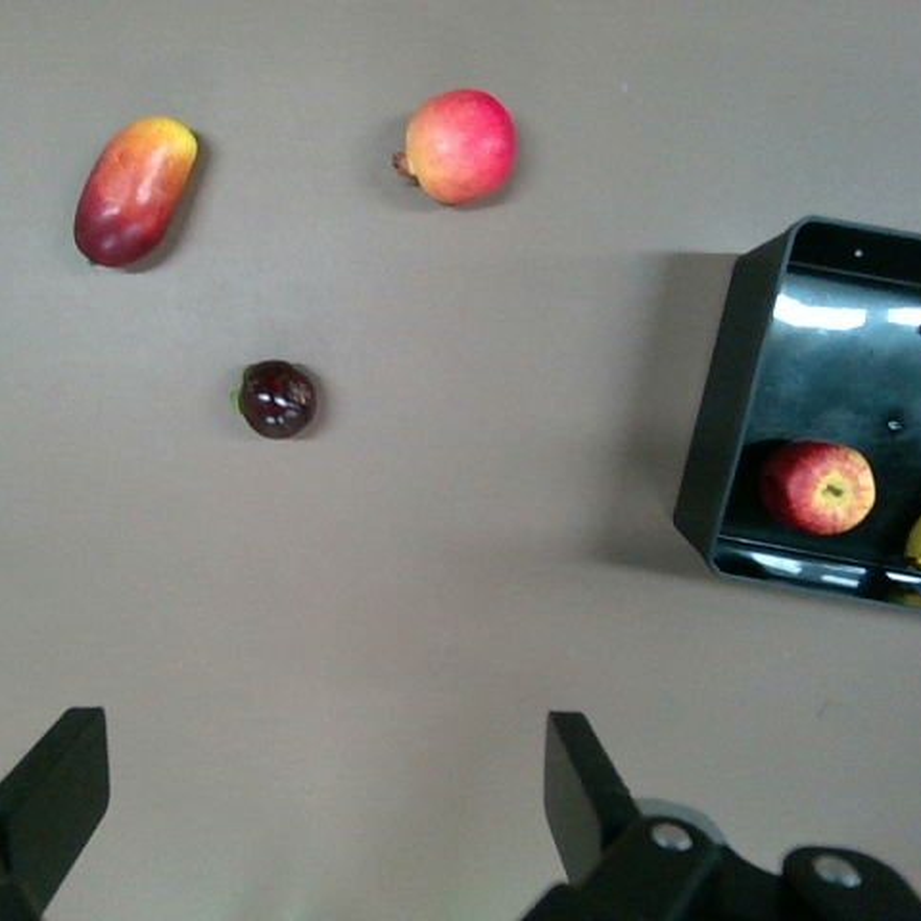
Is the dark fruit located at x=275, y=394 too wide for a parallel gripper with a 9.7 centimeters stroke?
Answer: No
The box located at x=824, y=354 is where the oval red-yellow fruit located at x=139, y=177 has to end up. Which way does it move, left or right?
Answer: Right
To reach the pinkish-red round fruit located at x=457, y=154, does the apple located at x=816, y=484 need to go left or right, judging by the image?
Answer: Left
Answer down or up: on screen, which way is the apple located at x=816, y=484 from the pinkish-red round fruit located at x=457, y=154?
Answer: Down
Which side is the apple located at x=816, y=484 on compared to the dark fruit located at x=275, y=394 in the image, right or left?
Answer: Right
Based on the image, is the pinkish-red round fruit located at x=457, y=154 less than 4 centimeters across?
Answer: No
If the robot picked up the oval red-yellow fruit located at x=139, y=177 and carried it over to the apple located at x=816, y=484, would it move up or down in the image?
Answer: Down
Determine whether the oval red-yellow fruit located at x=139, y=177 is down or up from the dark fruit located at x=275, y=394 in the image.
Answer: Up
